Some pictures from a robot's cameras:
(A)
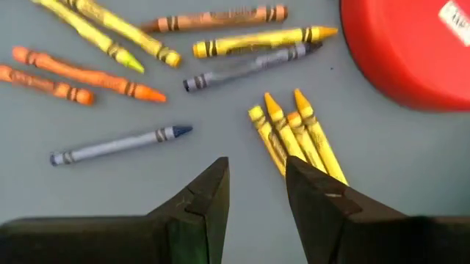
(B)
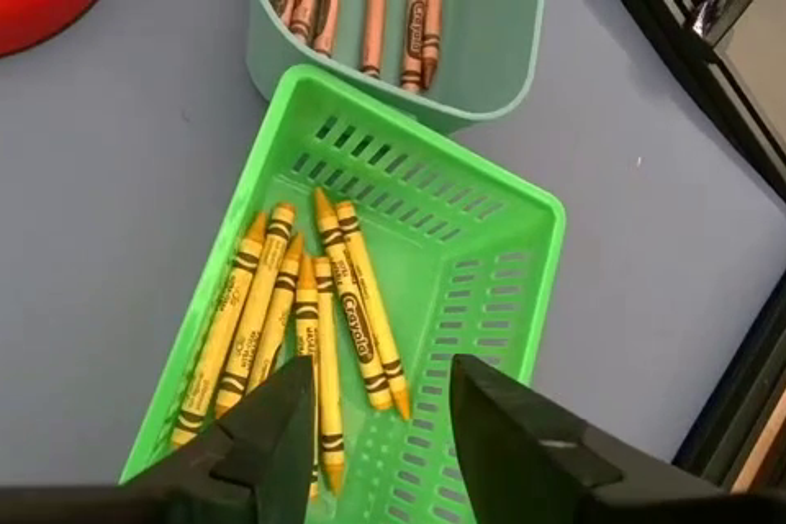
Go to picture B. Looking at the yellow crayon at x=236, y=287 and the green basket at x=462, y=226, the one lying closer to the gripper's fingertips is the yellow crayon.
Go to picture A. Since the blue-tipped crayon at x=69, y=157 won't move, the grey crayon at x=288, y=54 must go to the left in the image to meet it.
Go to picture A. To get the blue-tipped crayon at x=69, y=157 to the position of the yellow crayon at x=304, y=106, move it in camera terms 15 cm to the right, 3 cm up and 0 cm forward.
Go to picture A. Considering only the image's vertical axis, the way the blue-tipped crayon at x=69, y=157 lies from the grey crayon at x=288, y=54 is down.
